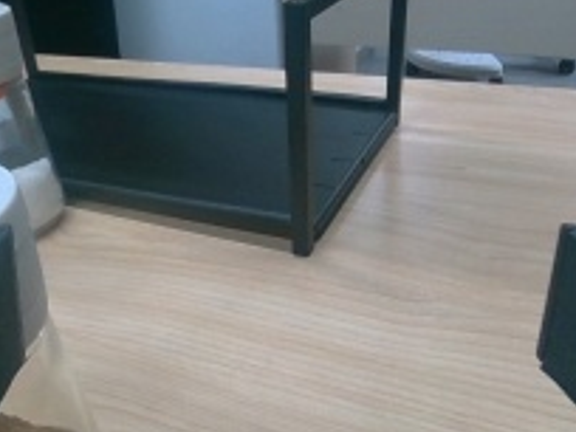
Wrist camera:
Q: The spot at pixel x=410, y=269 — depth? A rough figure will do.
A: 36 centimeters
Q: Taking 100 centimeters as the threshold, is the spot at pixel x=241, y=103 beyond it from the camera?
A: No
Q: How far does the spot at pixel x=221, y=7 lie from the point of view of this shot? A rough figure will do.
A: 192 centimeters
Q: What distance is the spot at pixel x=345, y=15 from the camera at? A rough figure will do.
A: 190 centimeters
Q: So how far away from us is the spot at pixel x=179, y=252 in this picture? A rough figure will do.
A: 39 centimeters
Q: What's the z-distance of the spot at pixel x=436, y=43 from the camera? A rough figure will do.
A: 184 centimeters
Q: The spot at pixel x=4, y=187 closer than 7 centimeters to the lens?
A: No
